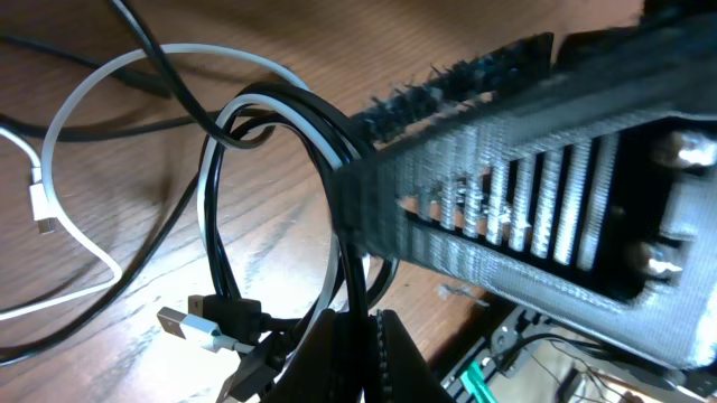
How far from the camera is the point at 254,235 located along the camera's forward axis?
0.235 m

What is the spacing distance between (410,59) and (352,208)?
235 millimetres

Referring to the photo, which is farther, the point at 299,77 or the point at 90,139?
the point at 299,77

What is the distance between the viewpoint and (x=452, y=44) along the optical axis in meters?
0.298

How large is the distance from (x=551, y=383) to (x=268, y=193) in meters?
2.357

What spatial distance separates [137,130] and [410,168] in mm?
181

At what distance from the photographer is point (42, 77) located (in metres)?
0.170

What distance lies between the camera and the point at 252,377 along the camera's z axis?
0.390ft

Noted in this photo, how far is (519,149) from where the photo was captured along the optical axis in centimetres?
6.6

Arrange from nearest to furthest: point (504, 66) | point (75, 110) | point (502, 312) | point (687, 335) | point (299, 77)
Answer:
point (687, 335)
point (504, 66)
point (75, 110)
point (299, 77)
point (502, 312)

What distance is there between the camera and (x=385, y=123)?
0.114 m

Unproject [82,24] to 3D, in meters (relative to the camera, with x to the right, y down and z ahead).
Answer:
(-0.136, -0.087, 0.175)

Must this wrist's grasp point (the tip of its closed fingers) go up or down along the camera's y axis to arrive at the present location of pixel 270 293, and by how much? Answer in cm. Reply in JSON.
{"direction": "down", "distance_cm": 2.9}

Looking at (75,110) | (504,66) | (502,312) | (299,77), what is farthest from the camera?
(502,312)

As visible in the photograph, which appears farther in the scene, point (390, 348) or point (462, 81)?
point (462, 81)

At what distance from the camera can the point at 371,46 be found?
26.0 centimetres

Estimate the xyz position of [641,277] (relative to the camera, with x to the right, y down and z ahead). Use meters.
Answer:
(0.053, 0.014, 0.068)

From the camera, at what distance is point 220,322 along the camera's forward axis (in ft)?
0.455

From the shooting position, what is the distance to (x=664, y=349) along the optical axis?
0.068 metres

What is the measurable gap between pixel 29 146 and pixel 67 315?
0.288 ft

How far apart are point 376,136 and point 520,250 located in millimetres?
56

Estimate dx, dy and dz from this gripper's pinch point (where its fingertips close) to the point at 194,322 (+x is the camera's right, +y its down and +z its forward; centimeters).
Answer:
(-6.3, 1.2, 4.2)

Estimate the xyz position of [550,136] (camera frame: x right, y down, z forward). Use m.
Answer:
(0.033, -0.012, 0.064)

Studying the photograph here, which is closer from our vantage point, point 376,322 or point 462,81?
point 376,322

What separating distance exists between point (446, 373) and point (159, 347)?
0.237m

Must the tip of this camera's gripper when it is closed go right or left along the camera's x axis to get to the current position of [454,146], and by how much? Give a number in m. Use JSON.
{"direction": "right", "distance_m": 0.018}

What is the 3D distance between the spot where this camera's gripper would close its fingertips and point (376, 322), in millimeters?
12
